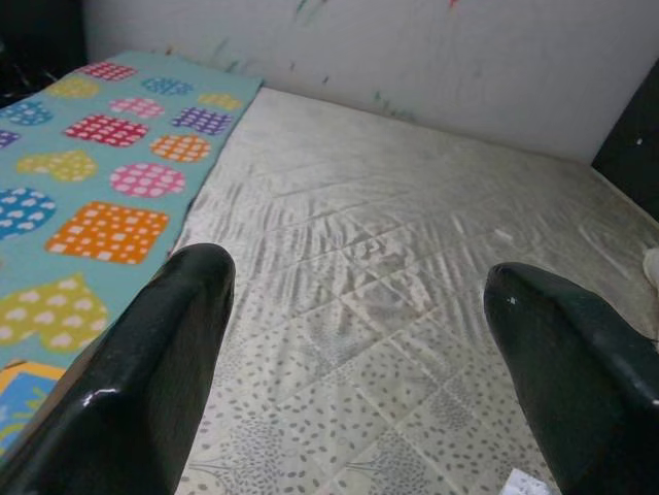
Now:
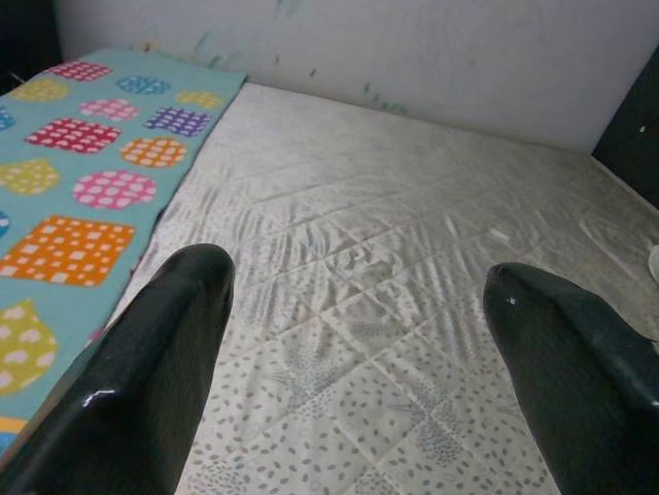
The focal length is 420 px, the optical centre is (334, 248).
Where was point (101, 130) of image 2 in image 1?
[131, 126]
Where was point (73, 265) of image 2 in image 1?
[116, 245]
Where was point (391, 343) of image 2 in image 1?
[406, 325]
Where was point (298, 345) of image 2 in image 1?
[321, 323]
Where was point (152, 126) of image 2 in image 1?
[178, 124]
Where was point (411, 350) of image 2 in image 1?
[424, 331]
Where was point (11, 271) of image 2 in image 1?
[61, 248]
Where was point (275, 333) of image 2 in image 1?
[300, 312]
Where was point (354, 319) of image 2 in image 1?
[372, 302]
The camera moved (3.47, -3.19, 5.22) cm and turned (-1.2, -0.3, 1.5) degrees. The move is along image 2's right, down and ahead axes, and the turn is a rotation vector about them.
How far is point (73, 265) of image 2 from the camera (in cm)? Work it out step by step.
In image 1: (116, 245)
Lens distortion: small
With the camera's turn undone = (116, 245) rotated by (1.2, 0.3, -1.5) degrees = (119, 242)
Shift in x = 119 - 73 = 46 px
Pixels from centre = 119 - 334 = -215 px
Depth = (focal length × move right - pixels from centre × move ahead) / shift = (420 × 3.47 - (-215) × 5.22) / 46 = (1457.4 - (-1122.3)) / 46 = 2579.7 / 46 = 56.1 cm
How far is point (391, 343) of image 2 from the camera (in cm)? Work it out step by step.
In image 1: (406, 325)
Lens distortion: small
With the camera's turn undone = (406, 325) rotated by (1.2, 0.3, -1.5) degrees = (410, 314)
Shift in y = 314 - 343 = -29 px
Pixels from centre = 314 - 248 = 66 px
Depth = (focal length × move down - pixels from centre × move ahead) / shift = (420 × (-3.19) - 66 × 5.22) / (-29) = (-1339.8 - 344.52) / (-29) = -1684.32 / (-29) = 58.1 cm
